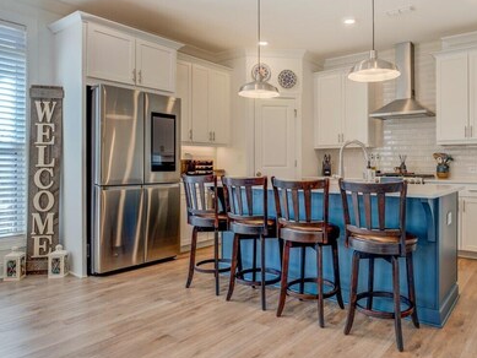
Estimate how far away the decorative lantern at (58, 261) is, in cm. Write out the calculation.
Edges: (59, 244), (58, 278)
Actual span ≈ 34.2 cm
Span in the image = √((59 - 58)² + (278 - 244)²) = 34 px
Focal length ≈ 380 px
Depth = focal length · actual span / span in the image = 380 · 34.2 / 34 = 382.2 cm
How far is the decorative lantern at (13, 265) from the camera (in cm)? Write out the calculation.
Edges: (15, 246), (14, 280)
Actual span ≈ 32.6 cm
Span in the image = √((15 - 14)² + (280 - 246)²) = 34 px
Depth = focal length · actual span / span in the image = 380 · 32.6 / 34 = 364.4 cm
